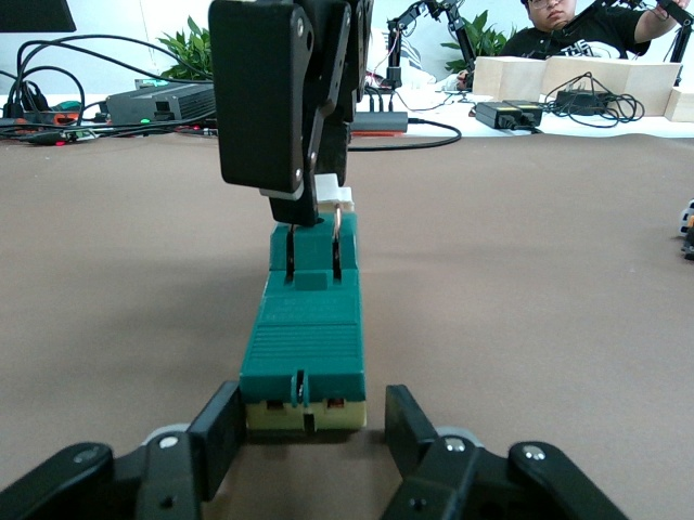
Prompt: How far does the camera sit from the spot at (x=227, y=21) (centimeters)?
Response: 14.0cm.

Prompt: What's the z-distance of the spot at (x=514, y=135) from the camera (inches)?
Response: That's 23.9in.

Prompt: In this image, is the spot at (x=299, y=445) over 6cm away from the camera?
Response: Yes.

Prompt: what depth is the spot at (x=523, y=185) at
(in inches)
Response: The depth is 15.9in.

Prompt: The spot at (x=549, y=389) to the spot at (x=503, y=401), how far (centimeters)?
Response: 2.2cm or so.

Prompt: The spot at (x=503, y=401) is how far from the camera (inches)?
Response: That's 6.5in.

